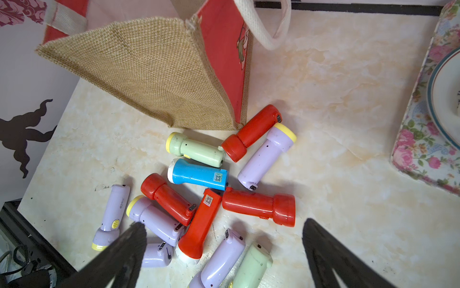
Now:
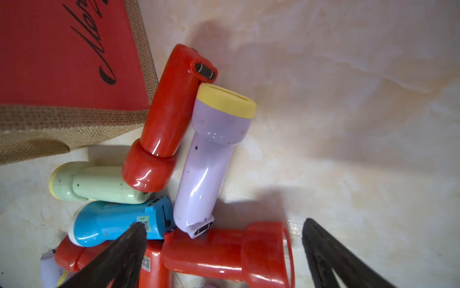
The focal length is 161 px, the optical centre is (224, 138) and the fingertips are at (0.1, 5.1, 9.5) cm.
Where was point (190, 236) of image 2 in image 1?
[246, 187]
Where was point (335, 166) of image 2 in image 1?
[322, 178]
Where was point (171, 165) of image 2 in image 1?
[245, 152]
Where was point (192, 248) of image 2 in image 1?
[242, 197]
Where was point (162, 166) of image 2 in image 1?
[243, 150]
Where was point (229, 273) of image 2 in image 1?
[262, 213]
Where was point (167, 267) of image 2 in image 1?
[223, 204]
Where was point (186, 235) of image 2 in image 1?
[243, 187]
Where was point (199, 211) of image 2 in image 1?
[256, 176]
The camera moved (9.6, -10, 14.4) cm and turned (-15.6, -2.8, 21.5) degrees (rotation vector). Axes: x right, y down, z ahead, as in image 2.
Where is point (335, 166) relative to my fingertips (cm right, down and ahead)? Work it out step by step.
In image 1: (322, 178)
Lens distortion: small
With the camera's turn undone = (322, 178) rotated by (15.6, 2.8, -21.5) degrees = (333, 94)
Parallax in y = 94 - 166 = -72 px
Pixels from centre = 94 - 138 = -44 px
Depth = (focal length * move down - pixels from centre * move ahead) / parallax = (161 * (-10) - (-44) * 14.4) / (-72) = (-1610 - (-633.6)) / (-72) = -976.4 / (-72) = 13.6 cm
Right of the camera ≈ 9.4 cm
Down from the camera ≈ 2.2 cm
From the fingertips = (right, down, depth) - fingertips = (9.4, 2.2, 13.6) - (0.1, 5.1, 9.5) = (9.3, -2.9, 4.1) cm
Between the fingers? no
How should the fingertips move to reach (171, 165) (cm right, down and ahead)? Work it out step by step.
In image 1: (245, 152)
Lens distortion: small
With the camera's turn undone = (245, 152) rotated by (15.6, 2.8, -21.5) degrees = (249, 98)
Parallax in x = 249 - 171 = 78 px
Pixels from centre = 249 - 224 = 25 px
Depth = (focal length * move right - pixels from centre * move ahead) / parallax = (161 * 9.6 - 25 * 14.4) / 78 = (1545.6 - 360) / 78 = 1185.6 / 78 = 15.2 cm
Right of the camera ≈ -5.0 cm
Down from the camera ≈ 2.4 cm
From the fingertips = (right, down, depth) - fingertips = (-5.0, 2.4, 15.2) - (0.1, 5.1, 9.5) = (-5.1, -2.7, 5.7) cm
Between the fingers? no
